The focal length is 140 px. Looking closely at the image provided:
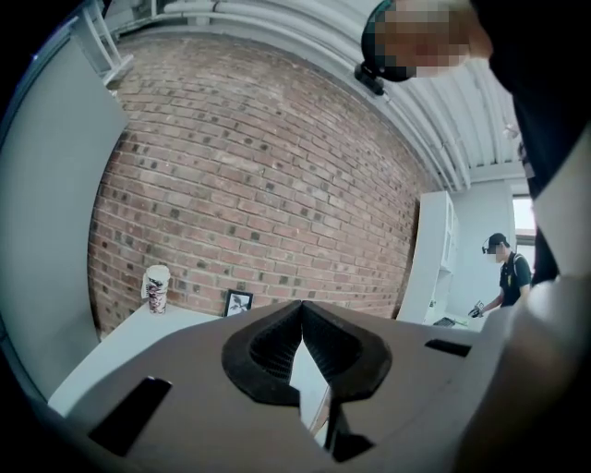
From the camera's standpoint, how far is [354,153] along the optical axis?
793 mm

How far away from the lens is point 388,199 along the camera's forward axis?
93.5 centimetres

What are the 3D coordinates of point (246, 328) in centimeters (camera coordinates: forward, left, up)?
(6.6, 2.9, -5.2)

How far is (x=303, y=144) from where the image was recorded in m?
0.659

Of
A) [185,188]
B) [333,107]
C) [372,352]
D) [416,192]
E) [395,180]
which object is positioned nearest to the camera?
[372,352]

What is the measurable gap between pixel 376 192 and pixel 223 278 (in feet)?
3.423

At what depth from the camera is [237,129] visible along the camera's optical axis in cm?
53.0

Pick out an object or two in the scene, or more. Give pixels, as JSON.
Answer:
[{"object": "patterned paper cup", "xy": [156, 287]}]

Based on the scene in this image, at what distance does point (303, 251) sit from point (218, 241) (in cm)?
39.1

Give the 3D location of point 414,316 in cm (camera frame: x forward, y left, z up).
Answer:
(85.1, -94.2, -67.3)

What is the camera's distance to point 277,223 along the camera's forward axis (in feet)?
2.059

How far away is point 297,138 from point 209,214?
22.54 inches

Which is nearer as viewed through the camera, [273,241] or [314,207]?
[273,241]

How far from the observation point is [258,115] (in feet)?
1.832

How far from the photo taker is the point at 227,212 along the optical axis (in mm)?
543

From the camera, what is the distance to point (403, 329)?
58 mm

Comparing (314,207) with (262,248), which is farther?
(314,207)

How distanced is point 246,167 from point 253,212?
20.7 cm
